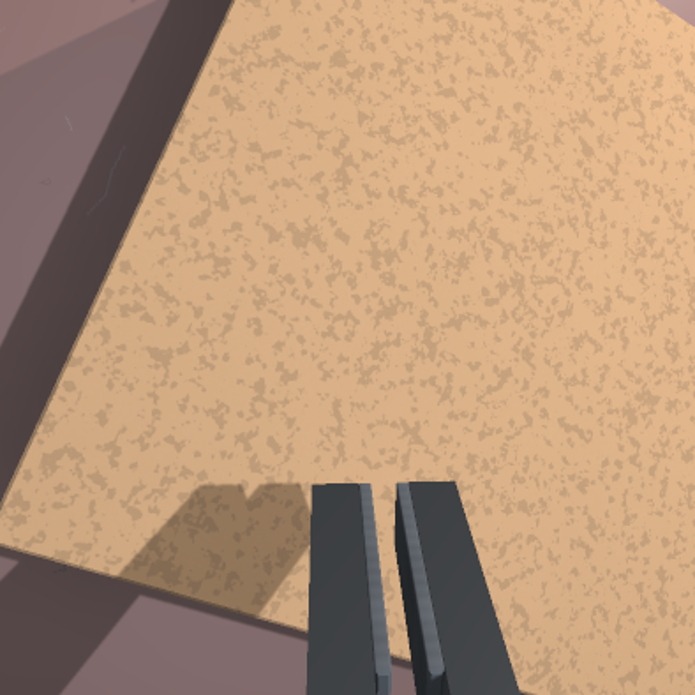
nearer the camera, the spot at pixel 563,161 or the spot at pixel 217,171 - the spot at pixel 217,171
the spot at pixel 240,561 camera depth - 154 millimeters
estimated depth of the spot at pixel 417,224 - 176 millimeters
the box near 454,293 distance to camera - 178 millimeters
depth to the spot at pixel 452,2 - 185 millimeters
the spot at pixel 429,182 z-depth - 178 millimeters
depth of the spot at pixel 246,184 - 160 millimeters
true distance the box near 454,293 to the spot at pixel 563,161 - 59 millimeters
